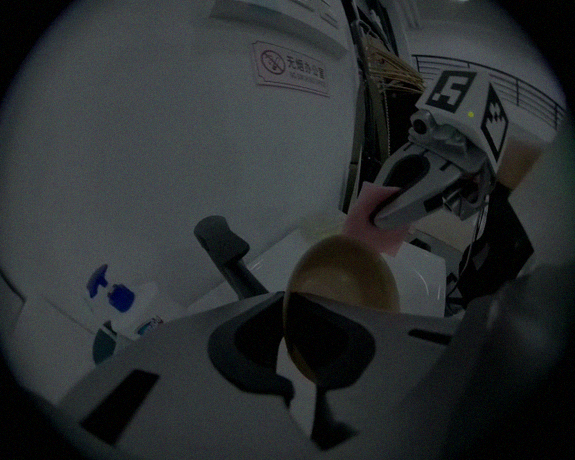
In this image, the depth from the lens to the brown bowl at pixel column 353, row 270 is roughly 12.9 centimetres.
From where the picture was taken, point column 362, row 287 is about 13.0 centimetres away.
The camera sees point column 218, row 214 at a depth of 25.2 centimetres.
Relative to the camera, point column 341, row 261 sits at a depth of 12.8 centimetres.
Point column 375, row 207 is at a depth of 12.8 centimetres.
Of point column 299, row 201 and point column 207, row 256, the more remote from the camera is point column 299, row 201.
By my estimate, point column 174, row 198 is 18.7 centimetres from the camera.
